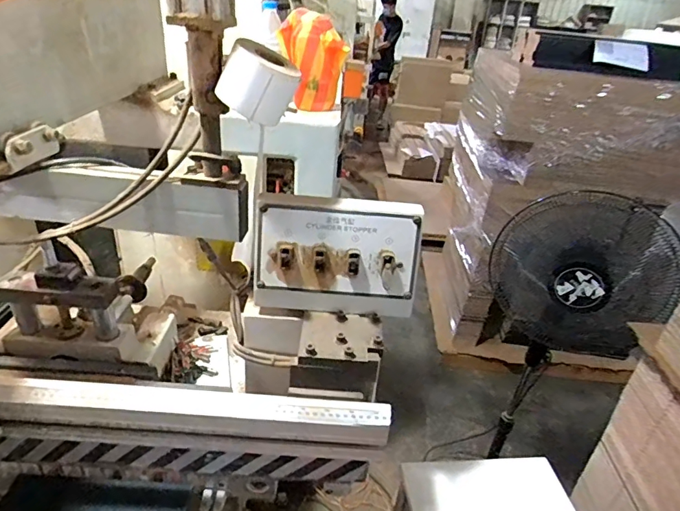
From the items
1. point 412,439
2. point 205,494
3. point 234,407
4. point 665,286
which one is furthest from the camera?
point 412,439

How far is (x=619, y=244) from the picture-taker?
1067 millimetres

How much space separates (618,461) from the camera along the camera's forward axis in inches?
41.33

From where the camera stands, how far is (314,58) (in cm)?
104.0

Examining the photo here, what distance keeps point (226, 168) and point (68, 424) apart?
1.301 feet

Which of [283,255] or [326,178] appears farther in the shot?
[326,178]

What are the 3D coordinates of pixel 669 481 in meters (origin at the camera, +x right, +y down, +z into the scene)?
(0.631, 0.433, 0.884)

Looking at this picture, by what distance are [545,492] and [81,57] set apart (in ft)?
3.710

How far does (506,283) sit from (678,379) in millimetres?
437

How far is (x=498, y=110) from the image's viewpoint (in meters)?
2.105

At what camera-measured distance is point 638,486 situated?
97.1 centimetres

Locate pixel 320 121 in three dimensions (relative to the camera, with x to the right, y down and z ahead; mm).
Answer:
(-43, -302, 1041)

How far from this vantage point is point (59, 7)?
0.709 metres

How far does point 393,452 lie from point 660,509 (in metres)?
1.126

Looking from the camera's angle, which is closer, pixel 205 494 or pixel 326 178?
pixel 205 494

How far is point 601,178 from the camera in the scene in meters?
2.070

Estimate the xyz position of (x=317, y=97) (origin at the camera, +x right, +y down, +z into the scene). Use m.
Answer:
(-0.054, -0.371, 1.085)

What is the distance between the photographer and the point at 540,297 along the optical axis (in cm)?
117.7

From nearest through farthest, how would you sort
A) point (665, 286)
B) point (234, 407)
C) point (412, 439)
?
point (234, 407)
point (665, 286)
point (412, 439)

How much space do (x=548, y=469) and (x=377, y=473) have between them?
41.06 inches

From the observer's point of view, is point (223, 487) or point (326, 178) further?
point (326, 178)

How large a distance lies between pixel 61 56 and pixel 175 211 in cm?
34.2

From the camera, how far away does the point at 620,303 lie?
1083mm
